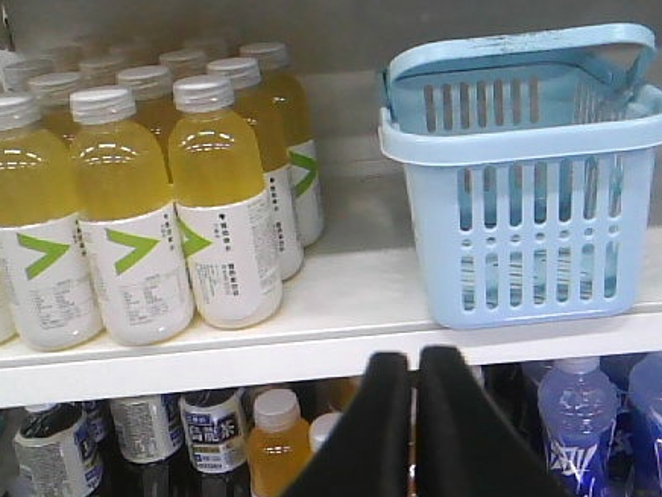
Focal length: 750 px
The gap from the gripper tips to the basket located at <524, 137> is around 35 centimeters.
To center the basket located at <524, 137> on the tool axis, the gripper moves 8 centimeters to the right and 5 centimeters down.
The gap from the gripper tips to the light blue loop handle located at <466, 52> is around 37 centimeters.
